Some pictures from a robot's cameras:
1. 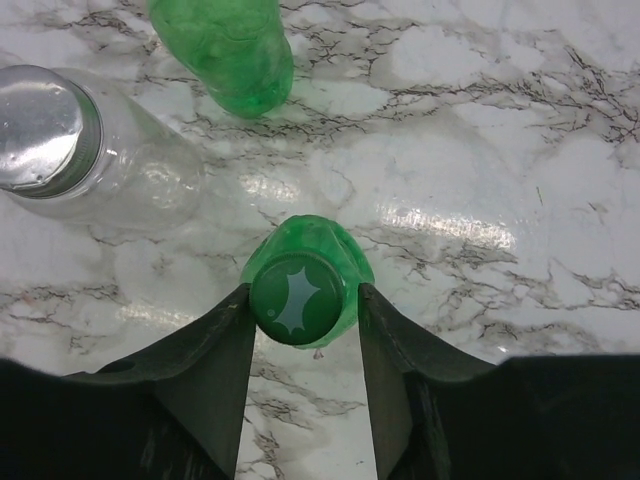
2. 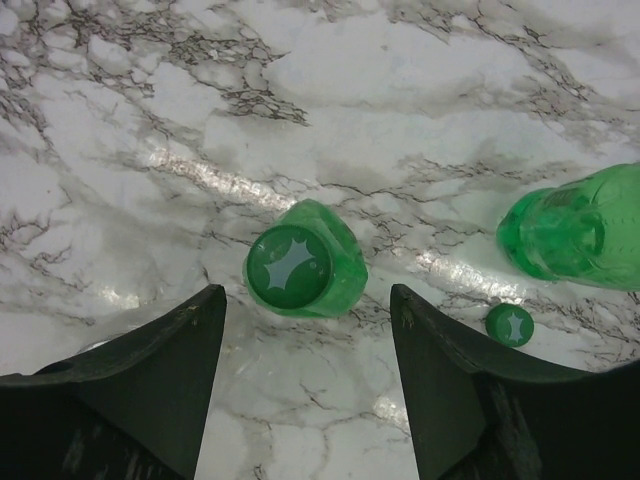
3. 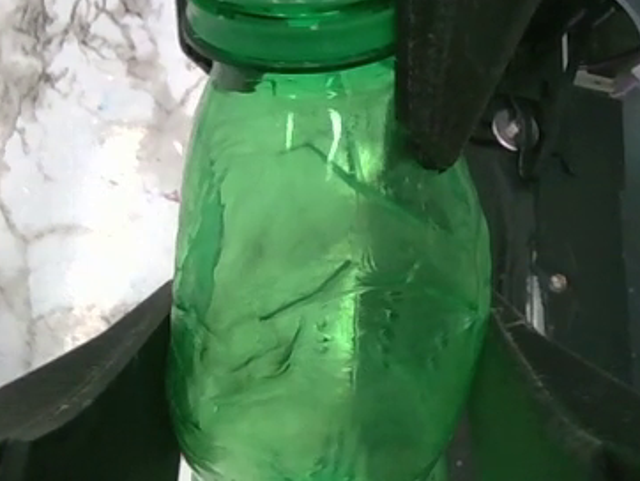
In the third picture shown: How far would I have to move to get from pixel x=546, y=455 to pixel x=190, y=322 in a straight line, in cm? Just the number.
5.7
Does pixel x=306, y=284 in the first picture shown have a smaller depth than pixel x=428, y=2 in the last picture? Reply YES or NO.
NO
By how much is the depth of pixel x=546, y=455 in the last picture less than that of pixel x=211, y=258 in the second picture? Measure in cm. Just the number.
21.9
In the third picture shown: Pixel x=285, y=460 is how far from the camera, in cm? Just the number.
11.2
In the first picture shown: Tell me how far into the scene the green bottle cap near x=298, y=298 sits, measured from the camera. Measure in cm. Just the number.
11.9
